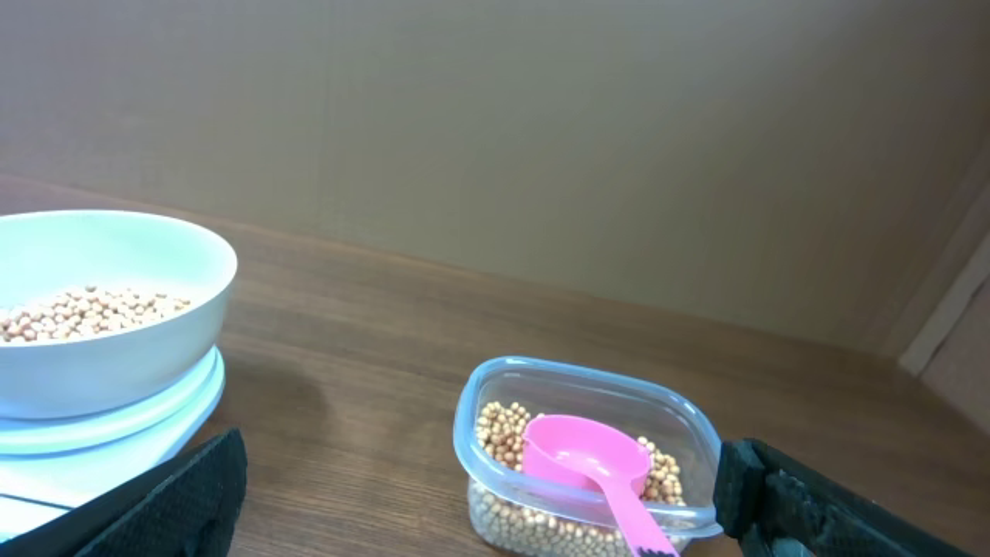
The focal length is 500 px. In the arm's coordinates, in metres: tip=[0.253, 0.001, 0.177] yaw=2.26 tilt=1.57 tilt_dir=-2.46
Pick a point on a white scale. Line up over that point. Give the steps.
White scale: pixel (70, 457)
Where the gripper would land: below the picture
Offset right in the picture ≈ -0.193 m
Offset up in the picture ≈ 0.126 m
Picture right, in the arm's axes = (cos(yaw), sin(yaw)) = (cos(2.26), sin(2.26)) = (-0.636, 0.772)
Picture up, in the arm's axes = (-sin(yaw), cos(yaw)) = (-0.772, -0.636)
Move = offset right × picture right + offset up × picture up = -0.193 × (-0.636, 0.772) + 0.126 × (-0.772, -0.636) = (0.025, -0.229) m
New position = tip + move = (0.253, 0.001) + (0.025, -0.229) = (0.278, -0.228) m
Distance to move = √(0.025² + (-0.229)²) = 0.230 m
Already lined up (within 0.02 m)? 0.230 ≥ 0.02, so no
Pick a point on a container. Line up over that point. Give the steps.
Container: pixel (542, 519)
Where the gripper would land: below the picture
Offset right in the picture ≈ 0.058 m
Offset up in the picture ≈ 0.116 m
Picture right, in the arm's axes = (cos(yaw), sin(yaw)) = (cos(2.26), sin(2.26)) = (-0.636, 0.772)
Picture up, in the arm's axes = (-sin(yaw), cos(yaw)) = (-0.772, -0.636)
Move = offset right × picture right + offset up × picture up = 0.058 × (-0.636, 0.772) + 0.116 × (-0.772, -0.636) = (-0.126, -0.029) m
New position = tip + move = (0.253, 0.001) + (-0.126, -0.029) = (0.127, -0.028) m
Distance to move = √((-0.126)² + (-0.029)²) = 0.129 m
Already lined up (within 0.02 m)? 0.129 ≥ 0.02, so no
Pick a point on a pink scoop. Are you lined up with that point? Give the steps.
Pink scoop: pixel (579, 454)
Where the gripper would land: below the picture
Offset right in the picture ≈ 0.088 m
Offset up in the picture ≈ 0.173 m
Picture right, in the arm's axes = (cos(yaw), sin(yaw)) = (cos(2.26), sin(2.26)) = (-0.636, 0.772)
Picture up, in the arm's axes = (-sin(yaw), cos(yaw)) = (-0.772, -0.636)
Move = offset right × picture right + offset up × picture up = 0.088 × (-0.636, 0.772) + 0.173 × (-0.772, -0.636) = (-0.190, -0.042) m
New position = tip + move = (0.253, 0.001) + (-0.190, -0.042) = (0.063, -0.041) m
Distance to move = √((-0.190)² + (-0.042)²) = 0.195 m
Lined up (within 0.02 m)? 0.195 ≥ 0.02, so no
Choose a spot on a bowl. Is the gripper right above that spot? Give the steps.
Bowl: pixel (67, 248)
Where the gripper would land: below the picture
Offset right in the picture ≈ -0.275 m
Offset up in the picture ≈ 0.246 m
Picture right, in the arm's axes = (cos(yaw), sin(yaw)) = (cos(2.26), sin(2.26)) = (-0.636, 0.772)
Picture up, in the arm's axes = (-sin(yaw), cos(yaw)) = (-0.772, -0.636)
Move = offset right × picture right + offset up × picture up = -0.275 × (-0.636, 0.772) + 0.246 × (-0.772, -0.636) = (-0.015, -0.369) m
New position = tip + move = (0.253, 0.001) + (-0.015, -0.369) = (0.238, -0.368) m
Distance to move = √((-0.015)² + (-0.369)²) = 0.369 m
Lined up (within 0.02 m)? 0.369 ≥ 0.02, so no
